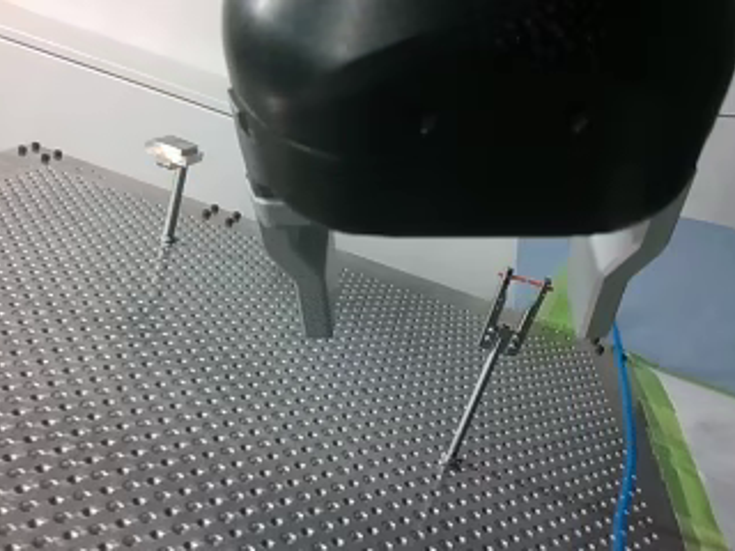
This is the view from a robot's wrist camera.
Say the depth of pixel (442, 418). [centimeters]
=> I'd say 60.5 cm.
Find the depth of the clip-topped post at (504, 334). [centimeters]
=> That's 50.4 cm.
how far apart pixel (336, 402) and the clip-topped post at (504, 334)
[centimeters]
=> Roughly 15.9 cm in a straight line.
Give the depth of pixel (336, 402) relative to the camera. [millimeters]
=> Pixel (336, 402) sits about 579 mm away.
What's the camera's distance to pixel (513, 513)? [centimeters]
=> Approximately 51.0 cm.
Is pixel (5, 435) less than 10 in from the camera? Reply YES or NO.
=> NO
